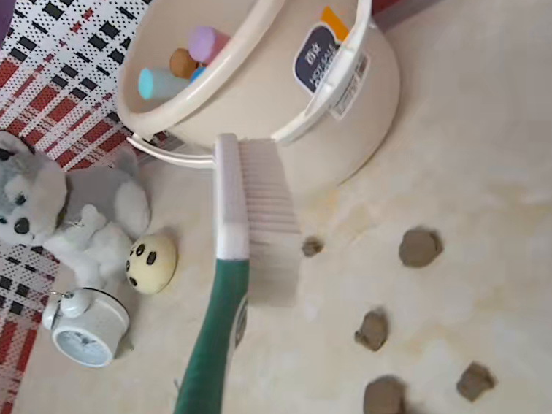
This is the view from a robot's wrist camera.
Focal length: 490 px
the spot at pixel x=479, y=245/the brush at x=264, y=210 farther from lens:
The spot at pixel x=479, y=245.
the spot at pixel x=547, y=4 depth (from camera):
16.2 inches.
sensor-to-spot at pixel x=250, y=165 distance:
7.8 inches.
